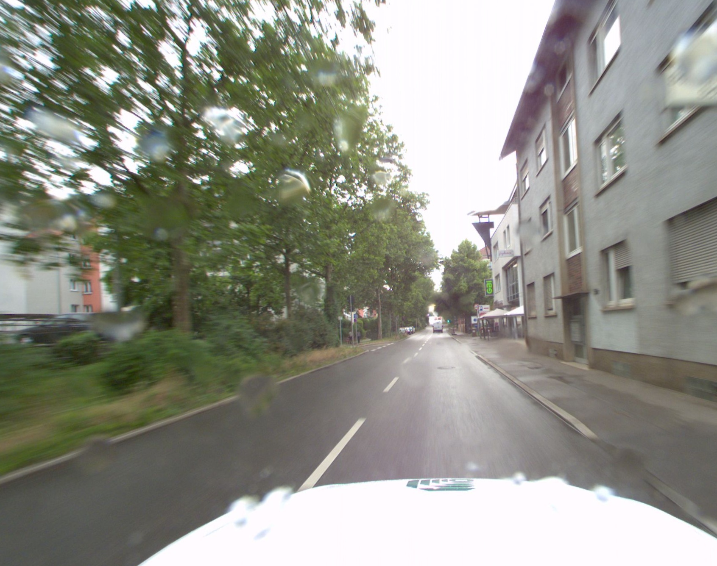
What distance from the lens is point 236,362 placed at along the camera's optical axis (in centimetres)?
1109

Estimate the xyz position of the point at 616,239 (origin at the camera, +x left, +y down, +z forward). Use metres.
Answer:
(-6.26, -1.07, 9.13)

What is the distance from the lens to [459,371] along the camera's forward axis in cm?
1300

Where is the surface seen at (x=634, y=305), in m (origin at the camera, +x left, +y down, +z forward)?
(-6.17, 0.46, 8.24)

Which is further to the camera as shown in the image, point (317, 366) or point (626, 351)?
point (317, 366)

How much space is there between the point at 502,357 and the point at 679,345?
9678 mm

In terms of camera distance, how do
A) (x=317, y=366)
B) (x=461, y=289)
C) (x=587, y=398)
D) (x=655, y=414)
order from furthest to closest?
(x=461, y=289)
(x=317, y=366)
(x=587, y=398)
(x=655, y=414)

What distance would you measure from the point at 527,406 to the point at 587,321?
5.71m

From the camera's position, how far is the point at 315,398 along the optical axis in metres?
9.25

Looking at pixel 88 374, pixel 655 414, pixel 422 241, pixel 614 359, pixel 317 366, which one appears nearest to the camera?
pixel 655 414

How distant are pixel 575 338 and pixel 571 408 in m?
7.56

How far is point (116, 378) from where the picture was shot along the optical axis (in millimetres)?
9259

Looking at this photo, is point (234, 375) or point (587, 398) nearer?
point (587, 398)

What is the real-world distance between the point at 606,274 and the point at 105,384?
37.6 feet

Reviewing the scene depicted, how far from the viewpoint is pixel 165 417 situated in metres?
7.67

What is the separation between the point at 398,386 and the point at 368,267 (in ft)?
79.2

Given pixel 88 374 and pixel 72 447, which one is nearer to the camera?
pixel 72 447

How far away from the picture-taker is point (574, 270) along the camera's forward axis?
12.7 meters

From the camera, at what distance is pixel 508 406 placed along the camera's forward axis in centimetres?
698

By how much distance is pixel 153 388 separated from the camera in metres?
8.55

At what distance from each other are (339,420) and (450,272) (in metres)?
56.3

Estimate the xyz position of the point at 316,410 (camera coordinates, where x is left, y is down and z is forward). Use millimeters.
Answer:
(737, 2380, 7806)

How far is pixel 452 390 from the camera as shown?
9.13 metres
